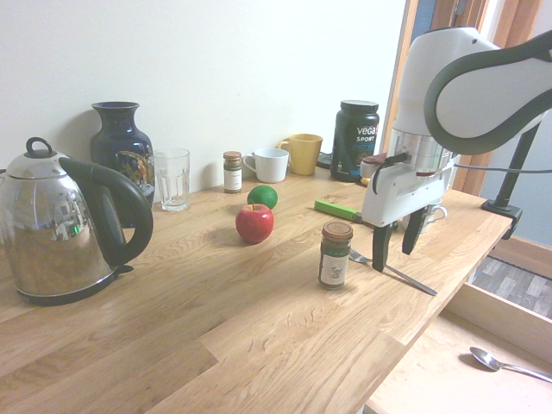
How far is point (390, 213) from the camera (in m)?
0.475
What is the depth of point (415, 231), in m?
0.582
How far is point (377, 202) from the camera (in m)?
0.462
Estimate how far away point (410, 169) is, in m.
0.471
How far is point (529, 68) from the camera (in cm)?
29.7
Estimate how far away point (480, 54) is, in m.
0.323
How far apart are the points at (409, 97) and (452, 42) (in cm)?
7.6
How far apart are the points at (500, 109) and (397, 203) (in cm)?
18.9
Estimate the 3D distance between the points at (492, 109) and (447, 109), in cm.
4.0
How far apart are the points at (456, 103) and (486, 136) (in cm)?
4.3
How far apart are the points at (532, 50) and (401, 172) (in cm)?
19.4
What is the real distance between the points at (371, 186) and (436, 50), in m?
0.185
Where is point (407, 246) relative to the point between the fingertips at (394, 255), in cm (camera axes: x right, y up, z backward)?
3.1, 1.4, -2.3
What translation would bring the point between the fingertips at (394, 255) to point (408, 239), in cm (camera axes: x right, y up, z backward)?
3.1, 2.6, -1.8
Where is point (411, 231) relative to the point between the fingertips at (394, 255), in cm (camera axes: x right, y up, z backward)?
3.3, 4.1, -0.9
